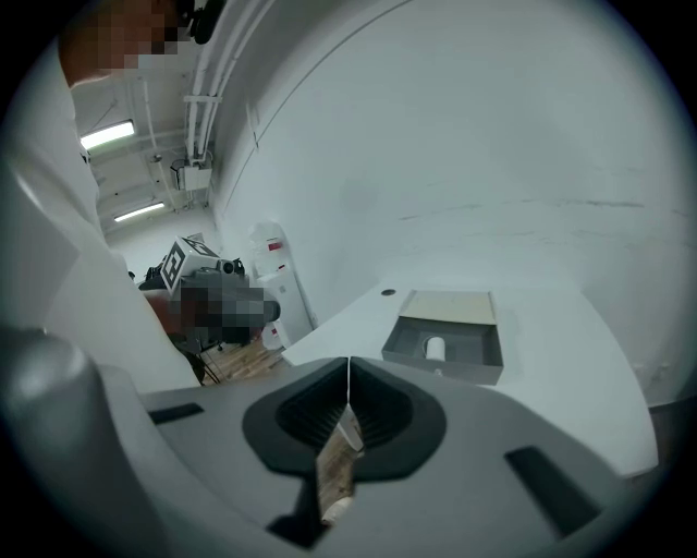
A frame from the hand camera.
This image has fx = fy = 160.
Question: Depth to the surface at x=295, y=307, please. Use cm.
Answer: That's 138.5 cm.

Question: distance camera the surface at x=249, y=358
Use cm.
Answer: It's roughly 148.7 cm from the lens.

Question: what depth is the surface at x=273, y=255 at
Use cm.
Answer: It's roughly 126.4 cm from the lens.

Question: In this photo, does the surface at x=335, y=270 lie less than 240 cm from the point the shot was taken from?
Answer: Yes

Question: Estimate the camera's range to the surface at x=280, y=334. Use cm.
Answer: Roughly 143.7 cm from the viewpoint.

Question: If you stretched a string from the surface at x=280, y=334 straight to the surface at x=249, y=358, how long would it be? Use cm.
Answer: Straight line: 51.9 cm.

